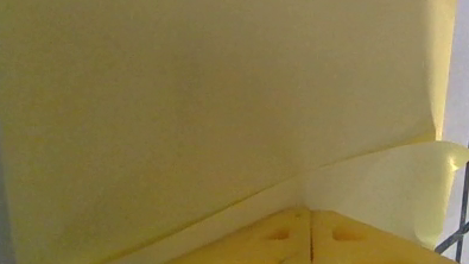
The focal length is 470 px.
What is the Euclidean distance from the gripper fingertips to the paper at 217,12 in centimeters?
I estimate 4.9 centimeters.
